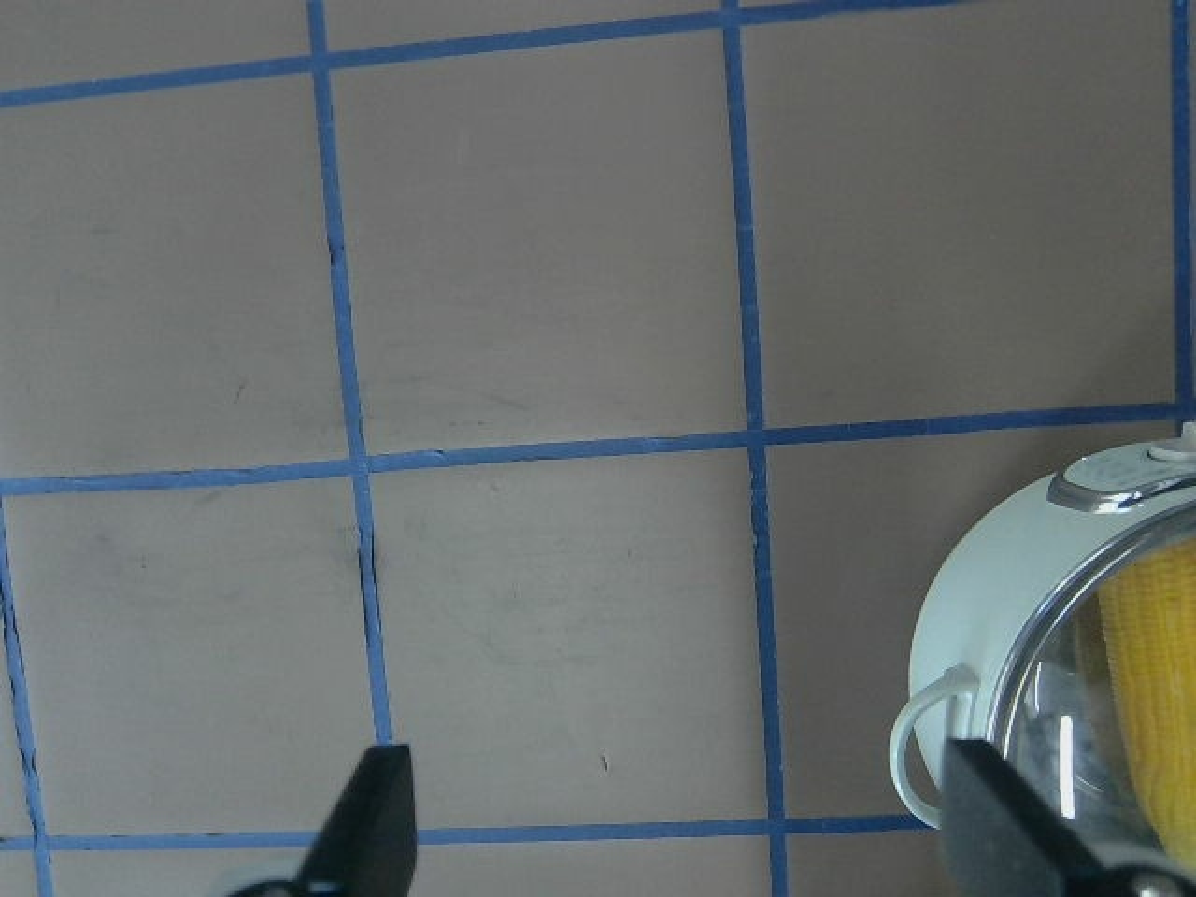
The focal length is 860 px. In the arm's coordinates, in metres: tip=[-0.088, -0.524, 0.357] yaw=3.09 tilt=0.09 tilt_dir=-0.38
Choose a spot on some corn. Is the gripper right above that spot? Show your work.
Corn: at (1148, 598)
Going straight down, the gripper lands at: (677, 502)
Error right in the image ≈ 0.223 m
Error up in the image ≈ -0.034 m
Image right, in the arm's axes = (cos(yaw), sin(yaw)) = (cos(3.09), sin(3.09)) = (-0.999, 0.052)
Image up, in the arm's axes = (-sin(yaw), cos(yaw)) = (-0.052, -0.999)
Move = error right · image right + error up · image up = 0.223 · (-0.999, 0.052) + (-0.034) · (-0.052, -0.999) = (-0.221, 0.046) m
New position = tip + move = (-0.088, -0.524) + (-0.221, 0.046) = (-0.309, -0.478) m
Distance to move = √((-0.221)² + 0.046²) = 0.226 m
Lined up (within 0.02 m)? 0.226 ≥ 0.02, so no
